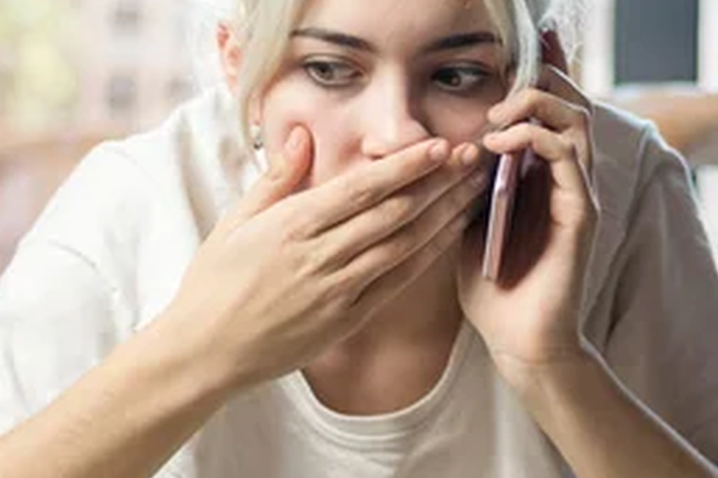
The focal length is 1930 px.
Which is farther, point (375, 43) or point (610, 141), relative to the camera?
point (610, 141)

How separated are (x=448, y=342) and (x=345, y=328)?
197 millimetres

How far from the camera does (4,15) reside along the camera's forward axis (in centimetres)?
510

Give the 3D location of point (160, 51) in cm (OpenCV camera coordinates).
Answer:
(-52, -49, 507)

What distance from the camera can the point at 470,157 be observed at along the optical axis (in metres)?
1.09

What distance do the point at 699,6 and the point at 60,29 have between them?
103 inches

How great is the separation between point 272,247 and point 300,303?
0.03 metres

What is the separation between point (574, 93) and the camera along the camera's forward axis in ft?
3.81

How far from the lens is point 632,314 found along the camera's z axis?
1.30 meters

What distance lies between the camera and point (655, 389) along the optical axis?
1.30 meters

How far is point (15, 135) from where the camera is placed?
503cm

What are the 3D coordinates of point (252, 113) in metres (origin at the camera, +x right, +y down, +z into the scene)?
(-0.07, -0.08, 1.21)

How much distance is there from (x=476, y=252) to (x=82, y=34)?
13.2ft

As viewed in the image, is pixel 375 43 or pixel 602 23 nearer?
pixel 375 43

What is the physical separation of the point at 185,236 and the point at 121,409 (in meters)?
0.17

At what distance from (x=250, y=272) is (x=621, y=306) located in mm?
344

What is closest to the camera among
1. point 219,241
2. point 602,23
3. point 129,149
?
point 219,241

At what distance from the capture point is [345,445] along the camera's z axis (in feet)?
4.08

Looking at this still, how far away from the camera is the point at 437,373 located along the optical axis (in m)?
1.26

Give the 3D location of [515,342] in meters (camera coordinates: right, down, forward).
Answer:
(0.09, 0.06, 1.13)

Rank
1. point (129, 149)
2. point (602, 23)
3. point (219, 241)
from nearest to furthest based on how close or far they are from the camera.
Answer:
point (219, 241) → point (129, 149) → point (602, 23)

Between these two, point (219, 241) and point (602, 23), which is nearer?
point (219, 241)

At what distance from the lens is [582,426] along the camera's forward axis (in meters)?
1.13
